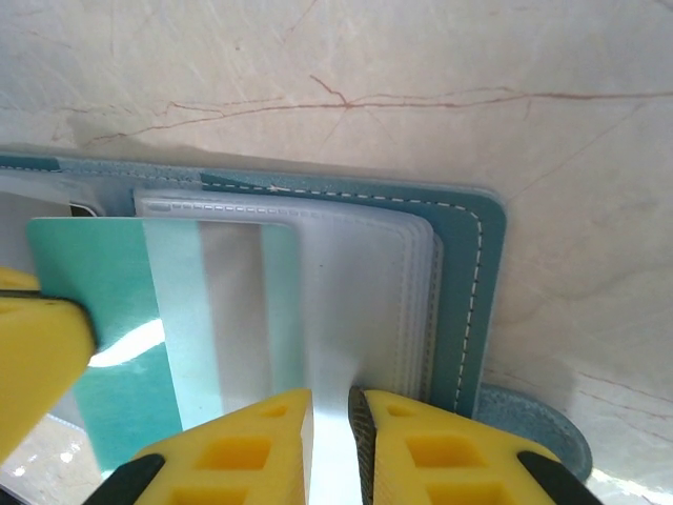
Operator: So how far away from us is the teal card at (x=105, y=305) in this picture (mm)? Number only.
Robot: 99
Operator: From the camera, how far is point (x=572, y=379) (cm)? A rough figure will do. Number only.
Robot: 8
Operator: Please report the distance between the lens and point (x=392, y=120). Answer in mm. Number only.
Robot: 68
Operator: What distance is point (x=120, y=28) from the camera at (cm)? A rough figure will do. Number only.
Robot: 8
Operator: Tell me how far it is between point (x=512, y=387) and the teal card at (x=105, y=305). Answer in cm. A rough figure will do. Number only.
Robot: 9
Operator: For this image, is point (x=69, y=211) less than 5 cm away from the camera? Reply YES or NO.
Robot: NO
